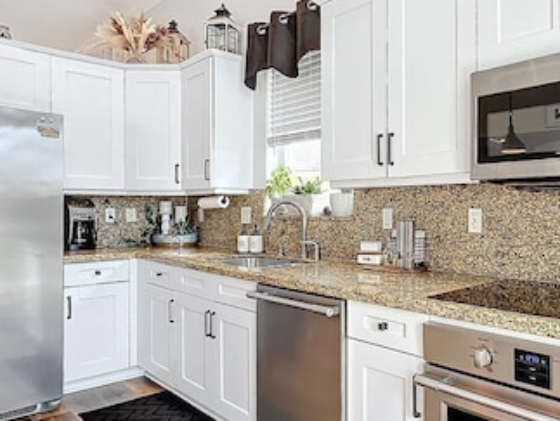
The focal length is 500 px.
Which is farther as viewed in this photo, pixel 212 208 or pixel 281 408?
pixel 212 208

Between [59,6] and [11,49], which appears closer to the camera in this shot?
[11,49]

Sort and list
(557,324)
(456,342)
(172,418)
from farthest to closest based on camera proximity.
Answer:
(172,418)
(456,342)
(557,324)

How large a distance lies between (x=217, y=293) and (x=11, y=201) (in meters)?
1.32

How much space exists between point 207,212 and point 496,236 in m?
2.78

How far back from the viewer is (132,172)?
419 centimetres

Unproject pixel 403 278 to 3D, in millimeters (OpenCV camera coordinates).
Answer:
(555, 302, 2165)

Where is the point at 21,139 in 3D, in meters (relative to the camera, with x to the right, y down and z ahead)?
(-1.42, -0.41, 3.25)

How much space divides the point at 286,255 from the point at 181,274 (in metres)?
0.65

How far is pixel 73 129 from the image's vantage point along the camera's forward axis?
4015 mm

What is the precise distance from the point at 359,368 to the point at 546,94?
1.21 meters

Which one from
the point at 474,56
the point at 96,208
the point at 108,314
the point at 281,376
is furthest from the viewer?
the point at 96,208

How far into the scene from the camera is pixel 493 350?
1.38m

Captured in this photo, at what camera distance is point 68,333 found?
3617 millimetres

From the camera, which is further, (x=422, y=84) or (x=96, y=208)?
(x=96, y=208)

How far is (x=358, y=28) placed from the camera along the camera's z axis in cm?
233

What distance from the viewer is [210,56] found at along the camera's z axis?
3.68 metres

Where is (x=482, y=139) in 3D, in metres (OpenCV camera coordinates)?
(0.74, -0.26, 1.71)

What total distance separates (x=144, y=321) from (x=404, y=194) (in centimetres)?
213

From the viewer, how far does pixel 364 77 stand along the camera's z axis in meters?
2.30

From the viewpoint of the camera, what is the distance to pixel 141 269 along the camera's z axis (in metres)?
3.80

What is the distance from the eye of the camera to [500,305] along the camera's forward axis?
4.78 feet

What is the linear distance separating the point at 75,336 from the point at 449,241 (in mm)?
2592
